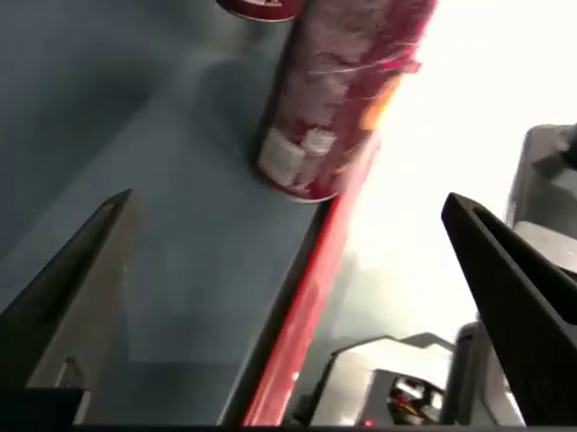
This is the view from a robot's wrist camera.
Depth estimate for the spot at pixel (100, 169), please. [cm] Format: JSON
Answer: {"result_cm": 23.3}
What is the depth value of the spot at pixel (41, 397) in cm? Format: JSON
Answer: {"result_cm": 6.1}
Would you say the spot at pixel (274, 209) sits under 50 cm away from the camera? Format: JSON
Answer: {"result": true}
